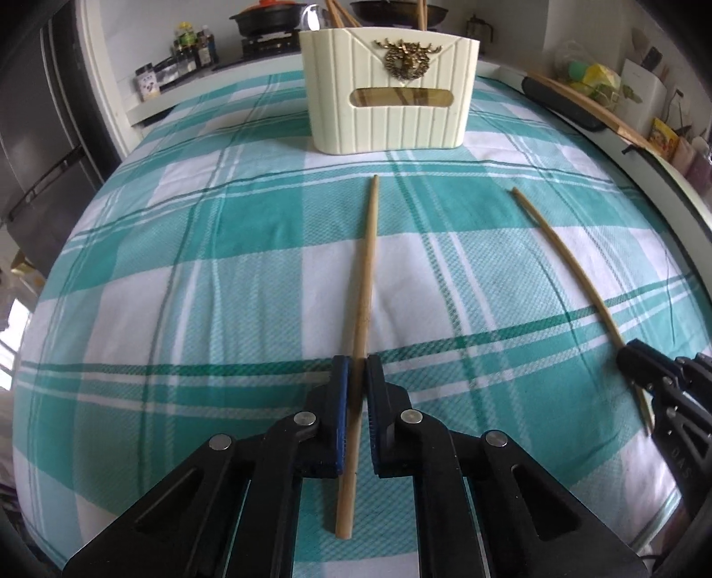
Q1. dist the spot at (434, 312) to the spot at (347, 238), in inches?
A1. ~2.9 inches

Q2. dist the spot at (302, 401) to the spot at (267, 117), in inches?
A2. ~14.8 inches

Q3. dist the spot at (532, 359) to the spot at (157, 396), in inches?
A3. ~8.2 inches

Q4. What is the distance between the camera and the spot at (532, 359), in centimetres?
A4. ~12.4 centimetres

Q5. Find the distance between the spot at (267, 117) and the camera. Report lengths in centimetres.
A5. ~31.9 centimetres

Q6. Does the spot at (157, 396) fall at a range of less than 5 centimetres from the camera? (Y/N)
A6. N

